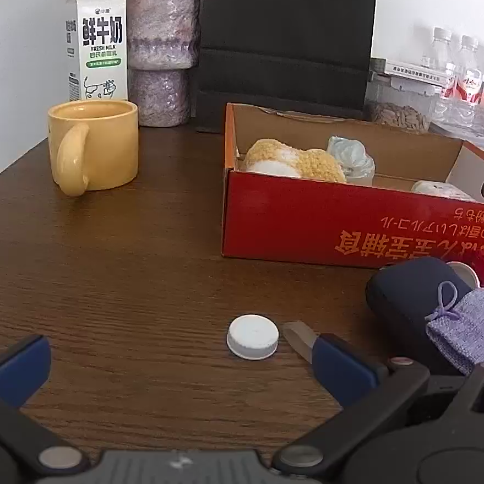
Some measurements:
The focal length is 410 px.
[request] Suppose the white bottle cap at [251, 337] stays put and the yellow mug gets nudged toward it. Seen from the camera, does the yellow mug slide right or left?
[reply] right
[request] Is the claim 'the yellow mug is not on the left side of the photo' correct?
[reply] no
[request] With pixel rows counted downward from the top edge, which has the smaller row number, the yellow mug or the white bottle cap at [251, 337]?
[reply] the yellow mug
[request] For an observer way out past the white bottle cap at [251, 337] and the yellow plush toy, facing the camera, which would be the foreground object, the white bottle cap at [251, 337] or the yellow plush toy?
[reply] the yellow plush toy
[request] If a list named the white bottle cap at [251, 337] as the compact one and the yellow mug as the bulky one, would the list contain an error?
[reply] no
